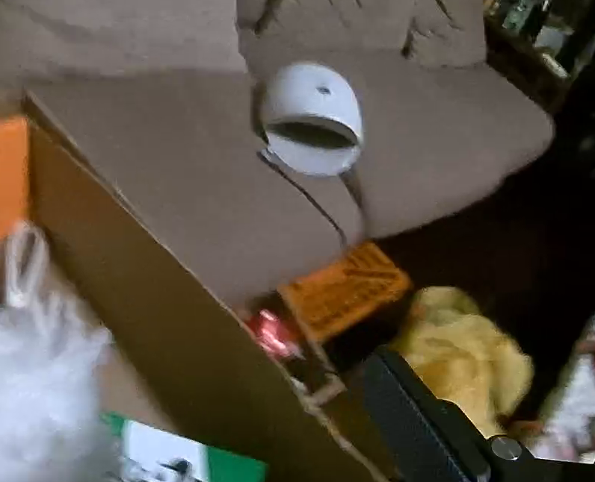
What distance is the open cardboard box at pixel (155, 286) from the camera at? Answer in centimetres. 23 centimetres
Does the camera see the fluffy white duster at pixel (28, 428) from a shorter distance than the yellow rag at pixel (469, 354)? Yes
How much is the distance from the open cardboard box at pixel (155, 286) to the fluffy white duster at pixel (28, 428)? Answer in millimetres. 111 millimetres
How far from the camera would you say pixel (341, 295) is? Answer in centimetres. 95 centimetres
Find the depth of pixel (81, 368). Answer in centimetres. 16 centimetres
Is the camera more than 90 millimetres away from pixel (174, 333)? Yes
